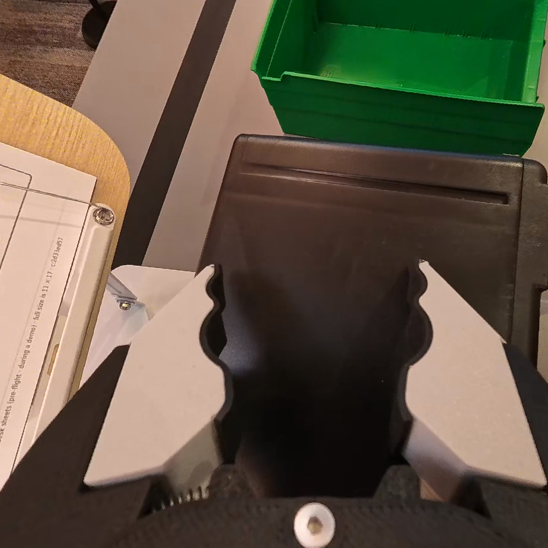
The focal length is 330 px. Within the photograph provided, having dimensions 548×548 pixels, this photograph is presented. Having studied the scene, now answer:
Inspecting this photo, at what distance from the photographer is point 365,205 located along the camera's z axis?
157 millimetres

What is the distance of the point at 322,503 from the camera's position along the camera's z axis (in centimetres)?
4.9

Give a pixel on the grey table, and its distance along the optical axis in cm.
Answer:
[188, 33], 53.2 cm

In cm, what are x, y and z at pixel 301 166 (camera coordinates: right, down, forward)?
(1.6, -5.5, 17.1)

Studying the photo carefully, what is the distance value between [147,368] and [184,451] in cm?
2.7

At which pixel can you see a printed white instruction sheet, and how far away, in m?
(10, 287), 0.220 m

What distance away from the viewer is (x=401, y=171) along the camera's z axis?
159 millimetres

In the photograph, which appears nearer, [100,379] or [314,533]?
[314,533]

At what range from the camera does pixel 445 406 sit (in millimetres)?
65

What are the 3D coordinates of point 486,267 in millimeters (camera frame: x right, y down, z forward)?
(97, -3, 137)

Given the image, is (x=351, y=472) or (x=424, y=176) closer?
(x=351, y=472)

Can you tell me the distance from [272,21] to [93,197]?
27.5 centimetres

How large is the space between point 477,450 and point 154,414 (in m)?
0.066

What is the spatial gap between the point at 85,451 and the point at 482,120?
38.8 cm

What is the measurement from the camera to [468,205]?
0.147m

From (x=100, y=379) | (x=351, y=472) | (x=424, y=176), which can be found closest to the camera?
(x=100, y=379)

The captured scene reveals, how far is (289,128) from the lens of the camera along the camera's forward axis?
1.402ft

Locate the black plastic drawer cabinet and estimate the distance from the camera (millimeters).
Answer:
(370, 228), 153 millimeters

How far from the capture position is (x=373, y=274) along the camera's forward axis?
0.480ft

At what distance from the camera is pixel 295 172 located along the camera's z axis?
0.171m

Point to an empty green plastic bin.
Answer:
[404,46]
